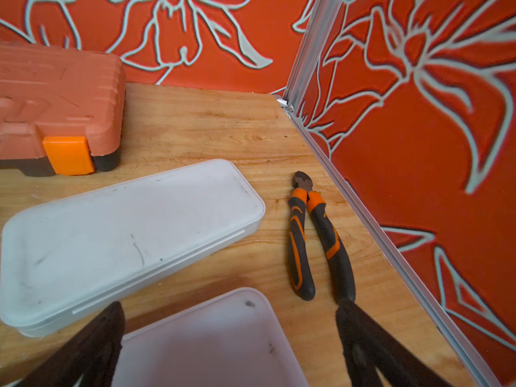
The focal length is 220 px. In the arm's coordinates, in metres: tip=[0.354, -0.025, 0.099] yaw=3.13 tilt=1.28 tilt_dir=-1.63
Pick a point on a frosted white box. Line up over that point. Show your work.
Frosted white box: pixel (213, 342)
Going straight down, the gripper lands at: (219, 348)
Offset right in the picture: about -0.003 m
Offset up in the picture: about 0.003 m
Picture right, in the arm's axes = (cos(yaw), sin(yaw)) = (cos(3.13), sin(3.13)) = (-1.000, 0.012)
Picture up, in the arm's axes = (-sin(yaw), cos(yaw)) = (-0.012, -1.000)
Move = offset right * picture right + offset up * picture up = -0.003 * (-1.000, 0.012) + 0.003 * (-0.012, -1.000) = (0.003, -0.003) m
Target = tip + move = (0.354, -0.025) + (0.003, -0.003) = (0.357, -0.028) m
Distance to move = sqrt(0.003^2 + (-0.003)^2) = 0.004 m
Lined up already (within 0.02 m)? 0.004 < 0.02, so yes
